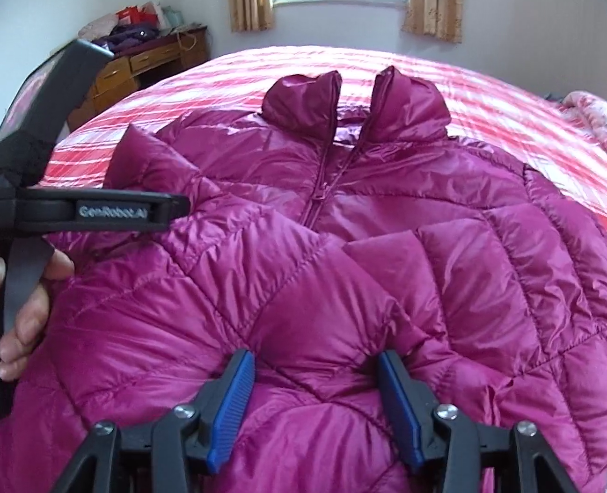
The estimated depth of pixel <171, 264> from the camera is 13.6 centimetres.
The estimated depth of the puffer jacket at <367, 226> from the camera is 15.6 centimetres.
The estimated depth of pixel <159, 439> from the camera is 5.6 centimetres.
The estimated depth of pixel <369, 255> from the camera is 13.4 centimetres.
The estimated depth of pixel <229, 200> from the camera is 17.9 centimetres.
The estimated depth of pixel <212, 487> from the camera is 6.2 centimetres.
Seen from the camera, pixel <321, 45> lies at a depth of 150.9 centimetres.
From the viewpoint of this photo, pixel <325, 413> is 8.7 centimetres away.
